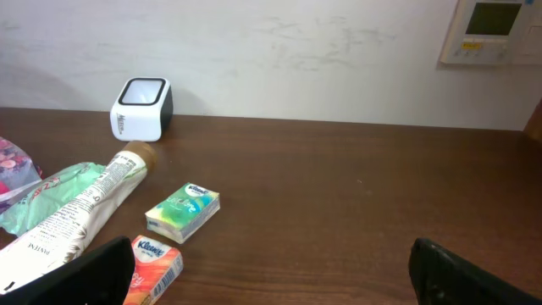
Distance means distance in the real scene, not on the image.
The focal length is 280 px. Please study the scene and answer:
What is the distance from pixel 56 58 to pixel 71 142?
0.217 meters

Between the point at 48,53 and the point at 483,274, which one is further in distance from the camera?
the point at 48,53

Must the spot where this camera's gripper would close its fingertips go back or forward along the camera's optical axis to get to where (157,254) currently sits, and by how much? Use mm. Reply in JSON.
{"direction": "forward", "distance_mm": 171}

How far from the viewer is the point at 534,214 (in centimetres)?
37.5

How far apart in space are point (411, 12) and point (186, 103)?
495 mm

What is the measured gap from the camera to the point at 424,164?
47.9 centimetres

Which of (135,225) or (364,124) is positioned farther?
(364,124)

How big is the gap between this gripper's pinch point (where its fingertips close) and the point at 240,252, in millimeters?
221

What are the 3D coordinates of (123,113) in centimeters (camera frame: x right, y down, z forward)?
(-25.9, -6.8, 48.7)

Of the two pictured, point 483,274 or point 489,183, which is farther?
point 489,183

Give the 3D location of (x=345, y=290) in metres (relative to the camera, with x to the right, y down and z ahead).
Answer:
(0.074, 0.135, 0.265)

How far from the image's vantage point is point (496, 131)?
24.38 inches

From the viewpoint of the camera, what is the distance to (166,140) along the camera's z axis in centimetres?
52.4

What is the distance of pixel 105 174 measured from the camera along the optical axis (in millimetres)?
331

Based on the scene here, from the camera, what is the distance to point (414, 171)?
45.9cm

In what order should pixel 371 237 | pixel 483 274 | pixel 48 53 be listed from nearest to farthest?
pixel 483 274 → pixel 371 237 → pixel 48 53

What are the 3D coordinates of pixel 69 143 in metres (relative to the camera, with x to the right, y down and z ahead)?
(-0.366, -0.015, 0.501)

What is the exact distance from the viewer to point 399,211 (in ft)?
1.209

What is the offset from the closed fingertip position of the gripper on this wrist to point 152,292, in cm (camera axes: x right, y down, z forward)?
(-10.1, 8.8, 14.2)

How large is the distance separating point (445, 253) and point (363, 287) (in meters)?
0.221

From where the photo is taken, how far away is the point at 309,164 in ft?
1.525

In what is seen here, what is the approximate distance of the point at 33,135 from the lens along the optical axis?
0.519 metres

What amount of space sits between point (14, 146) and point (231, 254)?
33.8 cm

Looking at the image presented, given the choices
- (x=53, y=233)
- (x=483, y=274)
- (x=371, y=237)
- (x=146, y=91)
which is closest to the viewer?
(x=483, y=274)

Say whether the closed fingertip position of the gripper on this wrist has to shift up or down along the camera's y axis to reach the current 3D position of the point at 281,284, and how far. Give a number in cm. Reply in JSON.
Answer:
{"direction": "down", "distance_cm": 9.5}

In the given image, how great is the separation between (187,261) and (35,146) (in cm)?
40.8

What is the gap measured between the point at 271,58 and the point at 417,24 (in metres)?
0.292
